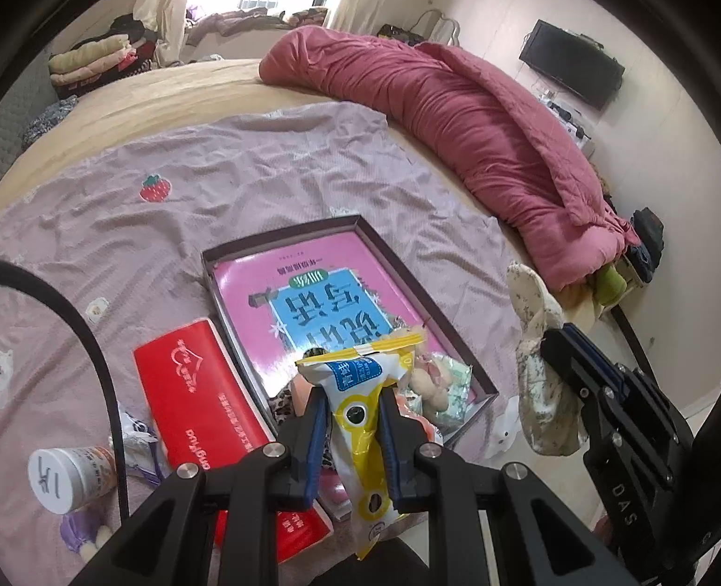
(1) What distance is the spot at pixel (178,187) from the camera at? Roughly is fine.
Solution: about 38 centimetres
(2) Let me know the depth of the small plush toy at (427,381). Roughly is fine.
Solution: about 23 centimetres
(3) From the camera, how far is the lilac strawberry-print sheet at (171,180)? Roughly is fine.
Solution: about 38 centimetres
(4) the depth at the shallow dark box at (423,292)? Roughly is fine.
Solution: about 35 centimetres
